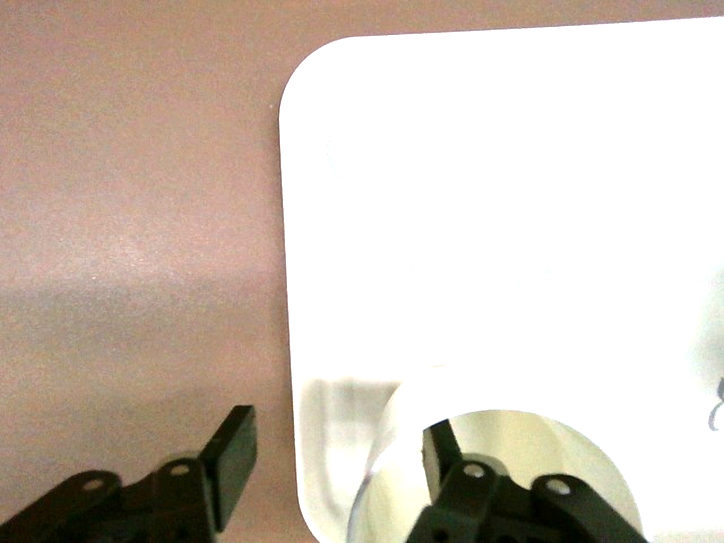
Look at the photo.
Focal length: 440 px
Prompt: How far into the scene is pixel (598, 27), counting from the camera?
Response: About 17.8 cm.

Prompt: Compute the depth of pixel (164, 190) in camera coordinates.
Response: About 19.6 cm.

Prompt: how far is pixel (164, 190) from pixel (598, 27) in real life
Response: About 19.7 cm.

